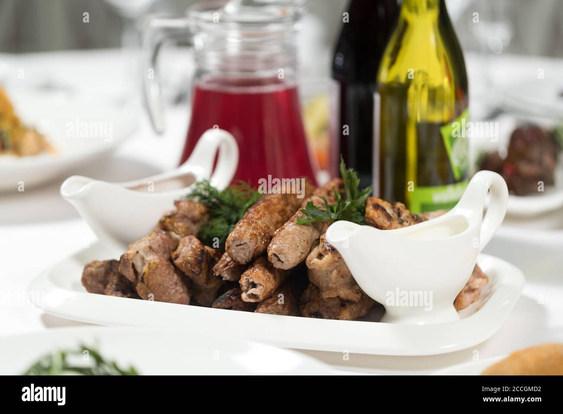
Q1. which of the white gravy boat at 424,255 and the red drink in pitcher does the camera see from farther away
A1. The red drink in pitcher.

Q2. Determine whether the red drink in pitcher is narrower than 0.05 metres.
A2. No.

Q3. Looking at this picture, how long is the white rectangular serving platter?
A3. Approximately 0.322 metres.

Q4. In this picture, how far from the camera is the white rectangular serving platter?
A4. Approximately 0.702 metres.

